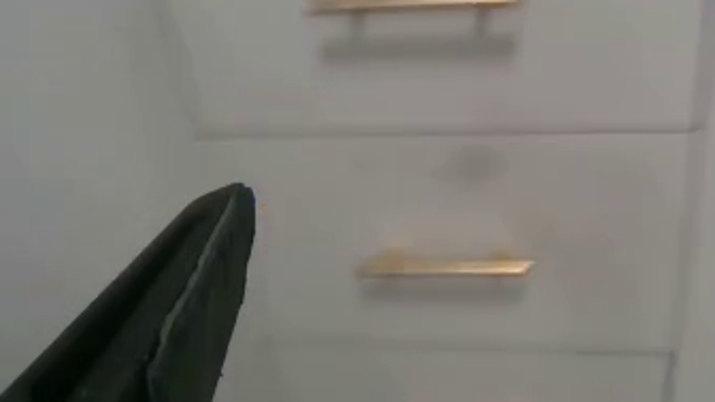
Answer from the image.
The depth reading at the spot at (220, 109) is 60.2 centimeters.
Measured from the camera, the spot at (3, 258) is 78.9 centimeters away.
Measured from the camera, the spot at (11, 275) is 80.3 centimeters away.
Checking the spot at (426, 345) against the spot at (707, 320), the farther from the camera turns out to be the spot at (426, 345).
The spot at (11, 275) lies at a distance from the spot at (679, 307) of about 68.5 centimeters.
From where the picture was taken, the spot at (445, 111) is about 54.6 centimeters away.
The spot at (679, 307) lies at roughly 58.9 centimeters from the camera.
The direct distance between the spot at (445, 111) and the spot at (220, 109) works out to 18.9 centimeters.
